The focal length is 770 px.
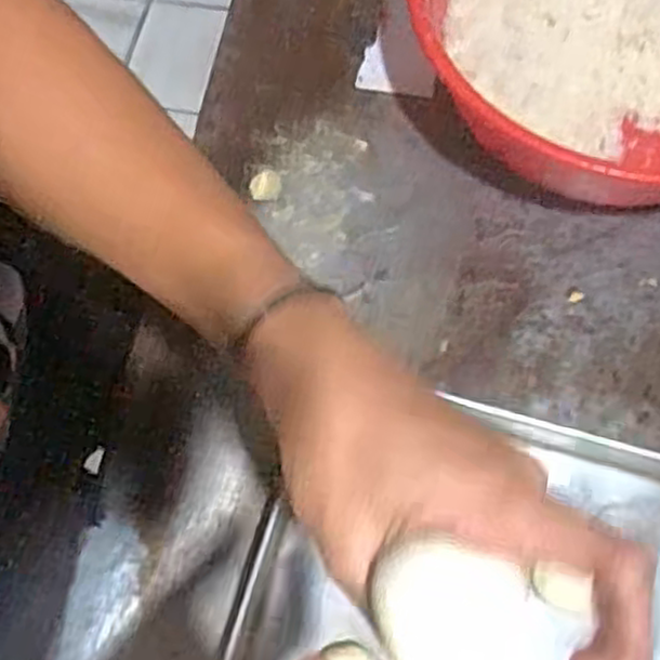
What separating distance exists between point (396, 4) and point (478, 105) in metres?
0.291

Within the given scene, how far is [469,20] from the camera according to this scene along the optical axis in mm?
761

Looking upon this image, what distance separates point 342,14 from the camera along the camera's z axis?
0.865 m

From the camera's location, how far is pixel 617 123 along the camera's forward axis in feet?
2.483

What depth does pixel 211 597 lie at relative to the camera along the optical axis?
2.139 ft

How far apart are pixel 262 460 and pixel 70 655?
20.0 centimetres

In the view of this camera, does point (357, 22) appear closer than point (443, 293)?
No

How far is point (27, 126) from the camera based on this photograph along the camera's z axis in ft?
1.111

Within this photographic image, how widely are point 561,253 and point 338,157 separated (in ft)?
0.805

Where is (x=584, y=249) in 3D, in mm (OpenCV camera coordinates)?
(250, -79, 734)

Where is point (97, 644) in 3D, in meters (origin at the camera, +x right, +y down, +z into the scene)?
(-0.177, 0.240, 0.645)

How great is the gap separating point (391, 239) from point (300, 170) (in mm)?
123

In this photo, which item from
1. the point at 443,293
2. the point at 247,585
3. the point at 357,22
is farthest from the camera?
the point at 357,22

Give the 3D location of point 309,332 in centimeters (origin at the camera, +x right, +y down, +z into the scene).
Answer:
(-0.7, 0.0, 29.6)

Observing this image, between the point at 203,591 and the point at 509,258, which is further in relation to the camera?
the point at 509,258

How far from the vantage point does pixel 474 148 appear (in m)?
0.772

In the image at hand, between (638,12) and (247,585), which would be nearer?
(247,585)

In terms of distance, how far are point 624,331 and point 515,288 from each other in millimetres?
108

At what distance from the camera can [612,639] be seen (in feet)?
0.763

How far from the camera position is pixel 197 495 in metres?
0.686

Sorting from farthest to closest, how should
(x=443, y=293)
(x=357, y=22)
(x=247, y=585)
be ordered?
(x=357, y=22)
(x=443, y=293)
(x=247, y=585)

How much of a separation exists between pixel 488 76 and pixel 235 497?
0.464 meters

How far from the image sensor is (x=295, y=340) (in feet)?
0.970
